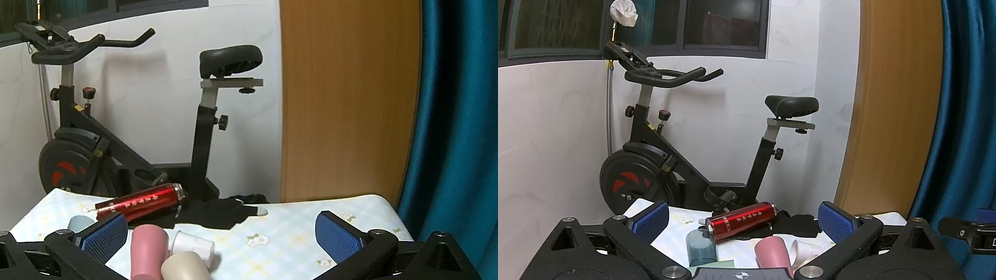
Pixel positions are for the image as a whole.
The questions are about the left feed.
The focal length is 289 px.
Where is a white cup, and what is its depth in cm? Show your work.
Location: (195, 248)
Edges: (170, 241), (213, 255)
Apparent size = √((213 − 170)² + (255 − 241)²) = 45 px
Actual size ≈ 7.6 cm
Depth = focal length × actual size / apparent size = 289 × 7.6 / 45 = 48.8 cm
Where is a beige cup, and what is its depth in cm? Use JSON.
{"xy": [187, 272], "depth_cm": 39.4}
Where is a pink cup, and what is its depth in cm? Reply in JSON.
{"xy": [147, 257], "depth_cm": 43.2}
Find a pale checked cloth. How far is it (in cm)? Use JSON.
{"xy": [293, 247], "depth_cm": 51.3}
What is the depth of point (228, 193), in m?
1.392
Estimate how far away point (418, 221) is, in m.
0.581
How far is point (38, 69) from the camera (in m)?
1.214
